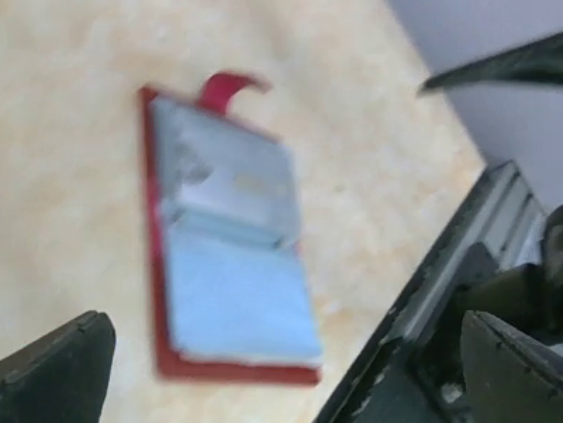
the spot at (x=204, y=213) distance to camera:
0.307 m.
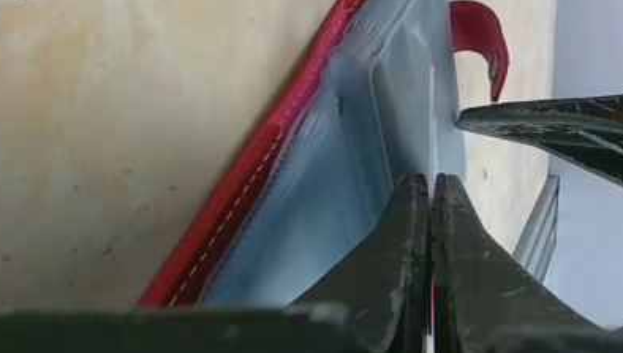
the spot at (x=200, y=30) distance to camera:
0.118 m.
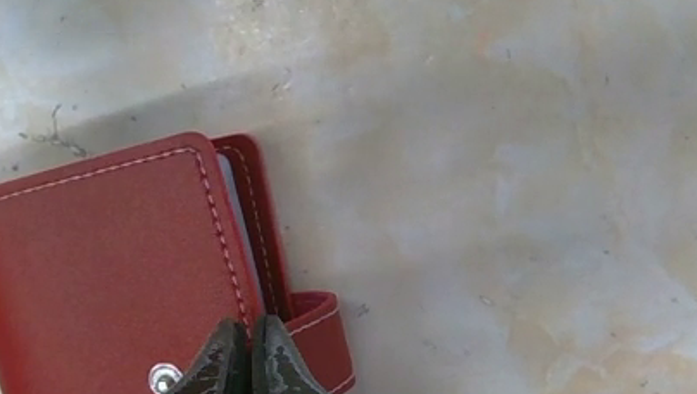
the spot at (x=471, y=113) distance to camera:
0.176 m.
